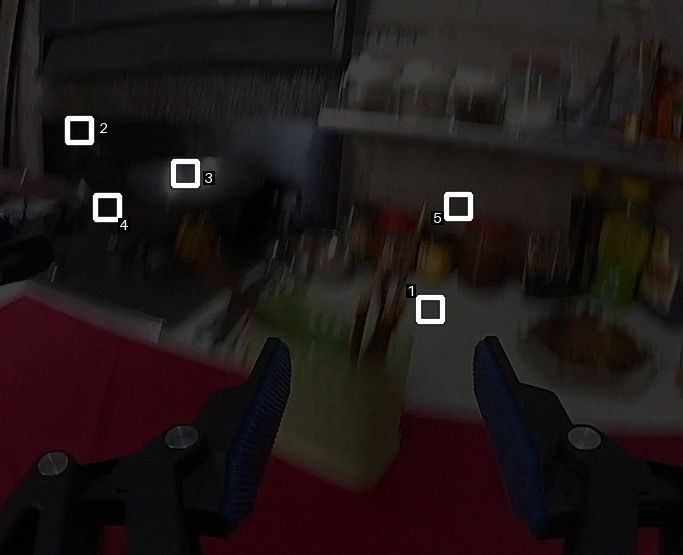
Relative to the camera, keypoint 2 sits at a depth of 104.3 cm.
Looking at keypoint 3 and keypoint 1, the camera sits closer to keypoint 1.
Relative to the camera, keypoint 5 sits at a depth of 83.4 cm.
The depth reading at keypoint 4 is 63.4 cm.
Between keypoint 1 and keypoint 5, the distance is 22.6 cm.
